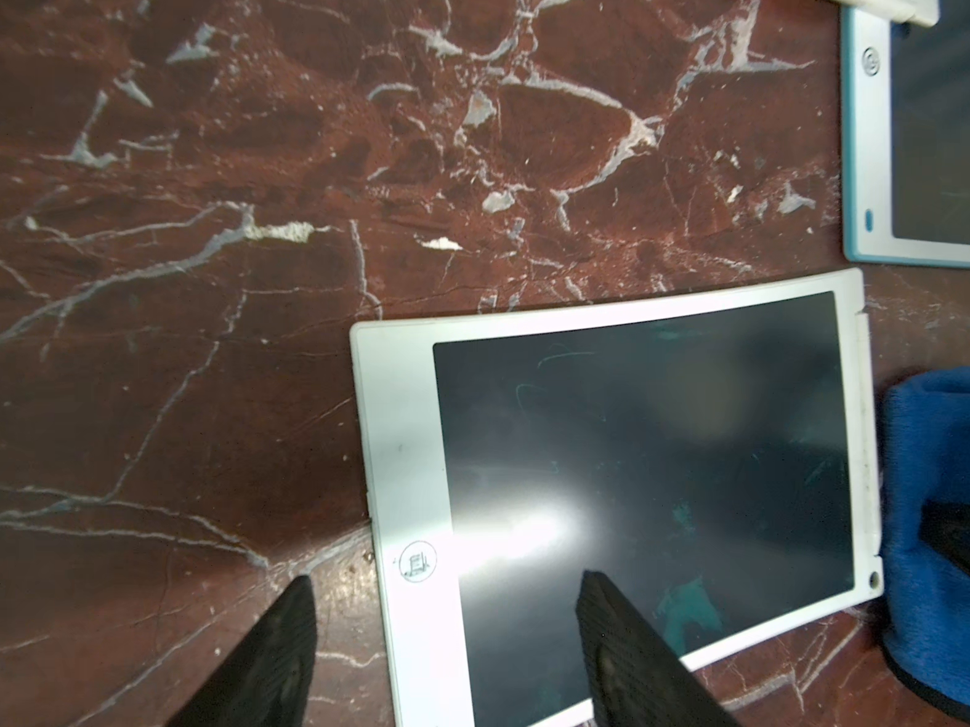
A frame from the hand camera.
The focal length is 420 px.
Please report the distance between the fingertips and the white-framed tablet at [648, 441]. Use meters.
Close to 0.117 meters.
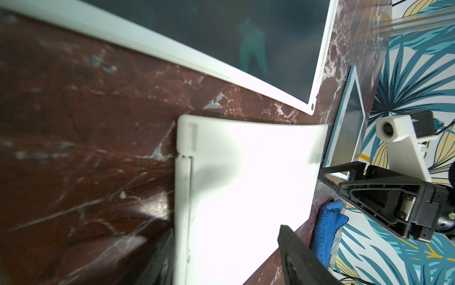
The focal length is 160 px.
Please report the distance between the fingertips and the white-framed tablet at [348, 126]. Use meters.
Close to 0.373 meters.
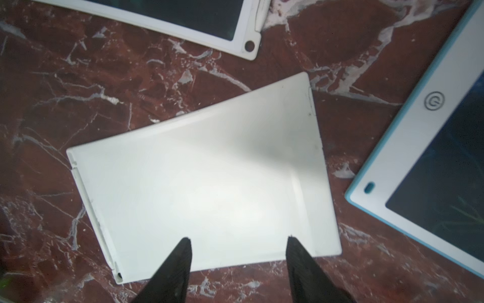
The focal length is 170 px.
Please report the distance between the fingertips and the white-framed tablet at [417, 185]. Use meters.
Close to 0.153 meters.
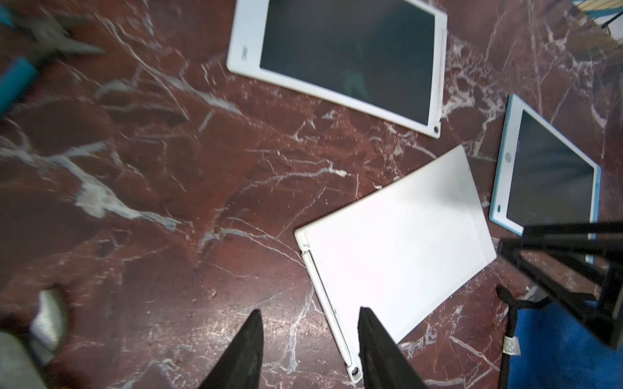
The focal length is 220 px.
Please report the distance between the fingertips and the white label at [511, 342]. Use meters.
Close to 0.372 meters.
